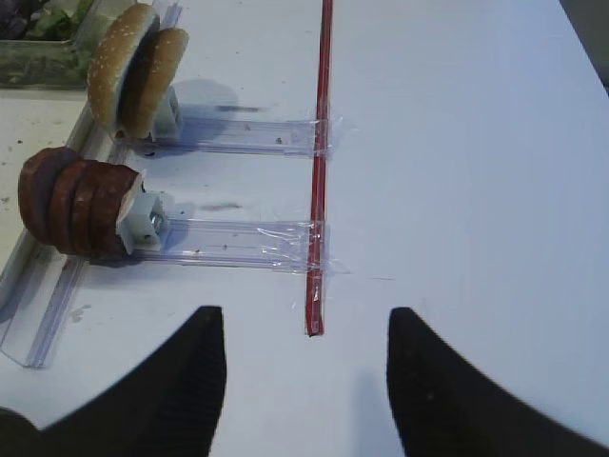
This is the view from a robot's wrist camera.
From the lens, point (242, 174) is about 37.6 centimetres away.
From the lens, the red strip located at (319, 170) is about 37.9 centimetres away.
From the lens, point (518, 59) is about 47.0 centimetres away.
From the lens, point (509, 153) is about 39.3 centimetres away.
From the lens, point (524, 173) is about 37.9 centimetres away.
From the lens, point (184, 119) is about 41.2 centimetres away.
